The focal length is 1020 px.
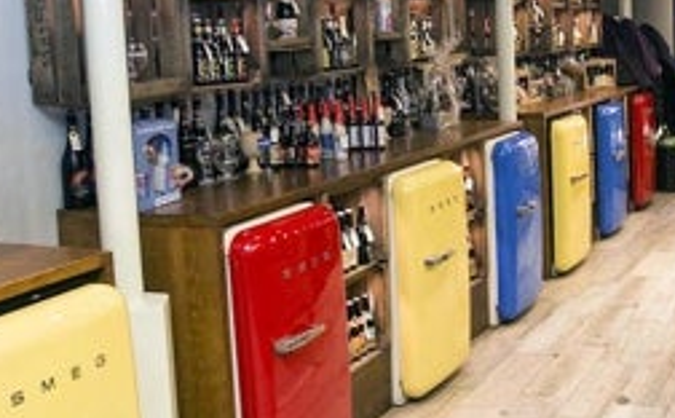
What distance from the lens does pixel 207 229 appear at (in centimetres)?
321

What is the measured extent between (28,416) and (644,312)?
13.1 feet

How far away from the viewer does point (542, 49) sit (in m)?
7.45

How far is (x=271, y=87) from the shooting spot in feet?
14.8

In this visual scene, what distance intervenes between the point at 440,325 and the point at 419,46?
1.80 meters

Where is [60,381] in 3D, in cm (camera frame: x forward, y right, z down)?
(245, -62, 39)

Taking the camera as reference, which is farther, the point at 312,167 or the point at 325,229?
the point at 312,167

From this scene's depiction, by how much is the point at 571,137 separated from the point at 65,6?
3.79m

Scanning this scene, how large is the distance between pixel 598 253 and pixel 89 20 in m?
4.89

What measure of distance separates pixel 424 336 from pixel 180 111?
4.59ft

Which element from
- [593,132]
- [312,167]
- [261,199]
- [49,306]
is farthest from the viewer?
[593,132]

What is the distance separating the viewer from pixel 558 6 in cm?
798

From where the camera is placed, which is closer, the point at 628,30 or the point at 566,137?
the point at 566,137

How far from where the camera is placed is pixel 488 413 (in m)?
4.27

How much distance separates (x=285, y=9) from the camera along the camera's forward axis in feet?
14.4

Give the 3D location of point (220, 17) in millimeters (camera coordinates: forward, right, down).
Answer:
(4078, -450, -758)

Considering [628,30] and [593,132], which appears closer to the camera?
[593,132]

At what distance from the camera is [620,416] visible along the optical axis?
4107 mm

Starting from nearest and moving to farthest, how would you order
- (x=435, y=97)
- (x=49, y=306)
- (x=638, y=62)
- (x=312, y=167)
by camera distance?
1. (x=49, y=306)
2. (x=312, y=167)
3. (x=435, y=97)
4. (x=638, y=62)

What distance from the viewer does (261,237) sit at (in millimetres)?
3279

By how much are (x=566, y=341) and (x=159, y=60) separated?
8.68 feet

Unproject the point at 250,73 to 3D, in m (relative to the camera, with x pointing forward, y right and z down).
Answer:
(4.01, -0.33, -0.53)

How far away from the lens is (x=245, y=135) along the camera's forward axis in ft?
13.8
